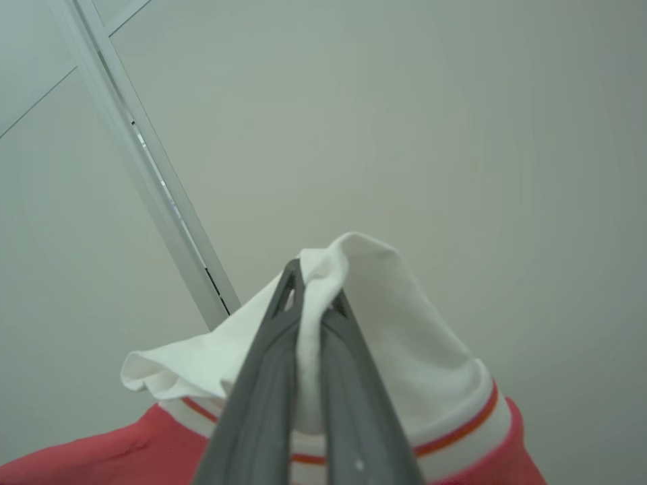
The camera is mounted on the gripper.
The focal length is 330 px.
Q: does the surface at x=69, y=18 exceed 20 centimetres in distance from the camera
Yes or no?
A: yes
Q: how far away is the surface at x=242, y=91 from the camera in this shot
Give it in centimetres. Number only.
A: 48.6
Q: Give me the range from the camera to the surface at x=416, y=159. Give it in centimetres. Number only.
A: 46.7
